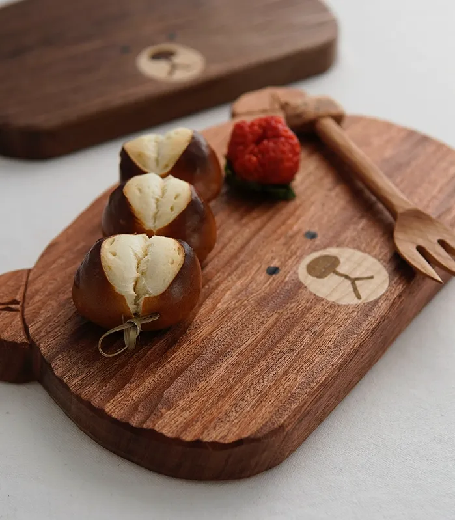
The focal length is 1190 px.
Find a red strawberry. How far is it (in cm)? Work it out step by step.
Pixel: (264, 151)
Endpoints: (231, 135), (298, 166)
Size in pixels = √((298 - 231)² + (166 - 135)²) = 74 px
True size ≈ 3.5 cm
Distance from the camera = focal length × true size / size in pixels = 1190 × 3.5 / 74 = 56.3 cm
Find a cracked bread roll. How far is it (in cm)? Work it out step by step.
Pixel: (137, 281)
Endpoints: (73, 286), (201, 276)
Size in pixels = √((201 - 73)² + (286 - 276)²) = 128 px
True size ≈ 5.2 cm
Distance from the camera = focal length × true size / size in pixels = 1190 × 5.2 / 128 = 48.3 cm
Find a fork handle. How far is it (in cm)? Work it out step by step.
Pixel: (361, 165)
Endpoints: (318, 120), (404, 209)
Size in pixels = √((404 - 318)² + (209 - 120)²) = 124 px
True size ≈ 6.1 cm
Distance from the camera = focal length × true size / size in pixels = 1190 × 6.1 / 124 = 58.5 cm
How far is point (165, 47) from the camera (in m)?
0.688
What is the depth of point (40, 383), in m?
0.505
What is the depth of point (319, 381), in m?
0.476
